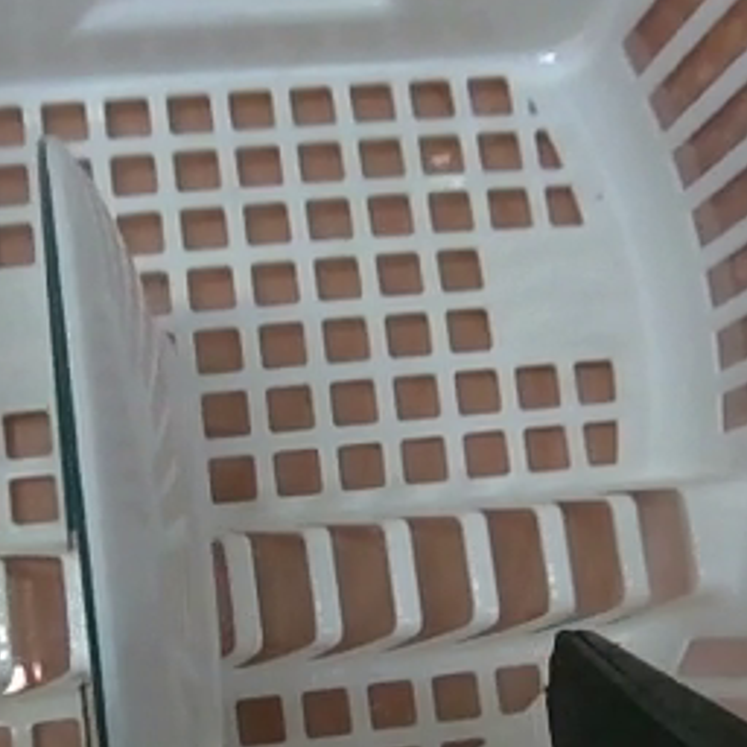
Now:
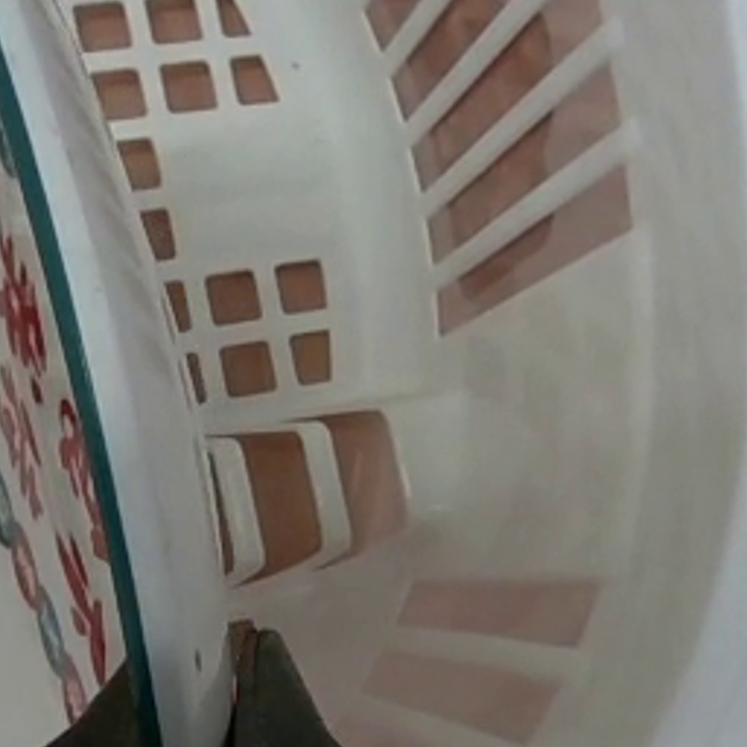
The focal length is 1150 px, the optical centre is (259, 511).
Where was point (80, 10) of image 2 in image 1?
[423, 140]
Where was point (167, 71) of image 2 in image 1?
[492, 194]
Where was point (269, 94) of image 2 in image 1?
[576, 219]
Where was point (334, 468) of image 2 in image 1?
[637, 534]
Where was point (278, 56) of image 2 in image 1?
[585, 188]
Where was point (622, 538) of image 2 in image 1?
out of view
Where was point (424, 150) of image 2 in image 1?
[720, 273]
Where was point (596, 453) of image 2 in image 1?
out of view
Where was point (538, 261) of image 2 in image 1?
out of view
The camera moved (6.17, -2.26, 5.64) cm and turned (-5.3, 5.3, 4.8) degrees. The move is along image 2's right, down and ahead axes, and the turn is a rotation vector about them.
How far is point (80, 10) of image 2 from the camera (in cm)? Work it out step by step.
In image 1: (423, 140)
Lens distortion: small
Without the rotation = (423, 140) rotated by (5.3, -5.3, -4.8) degrees = (283, 14)
Parallax in x = 283 - 80 = 203 px
Pixels from centre = 283 - 259 = 24 px
Depth = (focal length × move right - pixels from centre × move ahead) / parallax = (1150 × 6.17 - 24 × 5.64) / 203 = (7095.5 - 135.36) / 203 = 6960.14 / 203 = 34.3 cm
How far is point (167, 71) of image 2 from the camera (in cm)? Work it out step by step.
In image 1: (492, 194)
Lens distortion: small
Without the rotation = (492, 194) rotated by (5.3, -5.3, -4.8) degrees = (356, 67)
Parallax in x = 356 - 167 = 189 px
Pixels from centre = 356 - 259 = 97 px
Depth = (focal length × move right - pixels from centre × move ahead) / parallax = (1150 × 6.17 - 97 × 5.64) / 189 = (7095.5 - 547.08) / 189 = 6548.42 / 189 = 34.6 cm
